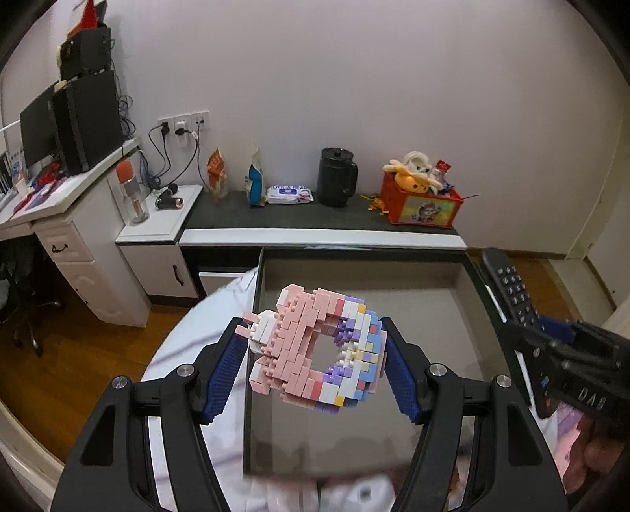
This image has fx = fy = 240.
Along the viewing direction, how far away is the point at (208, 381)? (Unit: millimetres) 68
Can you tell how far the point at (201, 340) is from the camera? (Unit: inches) 9.5
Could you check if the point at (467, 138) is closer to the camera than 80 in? yes
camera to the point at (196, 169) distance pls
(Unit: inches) 38.4
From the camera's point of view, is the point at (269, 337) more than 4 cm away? yes
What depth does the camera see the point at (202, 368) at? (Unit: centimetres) 7.4
